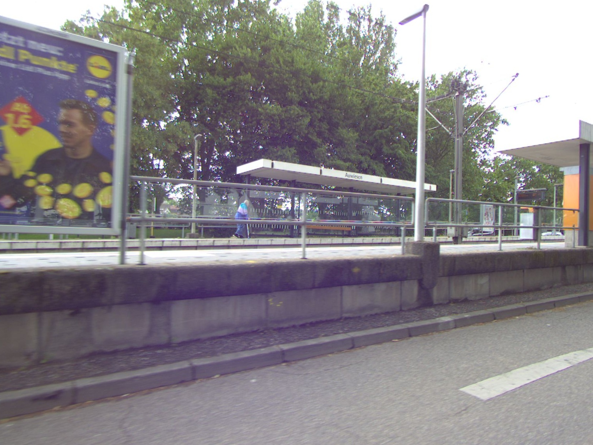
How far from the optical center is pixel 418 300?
20.7 feet

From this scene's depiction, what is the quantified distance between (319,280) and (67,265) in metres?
2.96

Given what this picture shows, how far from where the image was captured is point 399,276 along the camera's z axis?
581 centimetres

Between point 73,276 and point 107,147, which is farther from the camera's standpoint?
point 107,147

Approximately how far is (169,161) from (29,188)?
24.0m

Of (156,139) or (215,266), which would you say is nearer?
(215,266)

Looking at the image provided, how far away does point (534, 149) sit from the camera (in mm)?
10928

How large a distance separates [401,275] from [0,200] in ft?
16.7

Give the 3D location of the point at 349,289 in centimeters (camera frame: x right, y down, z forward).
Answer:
(74, 92, 548)

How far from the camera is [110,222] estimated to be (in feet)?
12.3

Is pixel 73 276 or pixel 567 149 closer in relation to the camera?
pixel 73 276

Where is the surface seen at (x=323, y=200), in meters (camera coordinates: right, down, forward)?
(2.54, -1.99, 36.36)

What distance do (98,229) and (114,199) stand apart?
326 mm

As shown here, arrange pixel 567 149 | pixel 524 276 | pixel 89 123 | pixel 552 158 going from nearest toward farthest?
1. pixel 89 123
2. pixel 524 276
3. pixel 567 149
4. pixel 552 158

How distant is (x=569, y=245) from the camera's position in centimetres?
912

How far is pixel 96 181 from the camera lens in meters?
3.67

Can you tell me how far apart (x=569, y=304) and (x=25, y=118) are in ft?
29.5

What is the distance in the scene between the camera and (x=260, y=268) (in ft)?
14.9

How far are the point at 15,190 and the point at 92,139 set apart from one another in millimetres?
818

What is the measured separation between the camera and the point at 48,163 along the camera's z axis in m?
3.45

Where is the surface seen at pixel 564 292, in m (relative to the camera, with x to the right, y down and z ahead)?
(5.31, 1.35, 7.97)

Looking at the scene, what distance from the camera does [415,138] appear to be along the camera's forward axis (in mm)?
6467

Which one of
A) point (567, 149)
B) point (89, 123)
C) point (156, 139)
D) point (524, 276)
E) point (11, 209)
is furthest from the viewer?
point (156, 139)
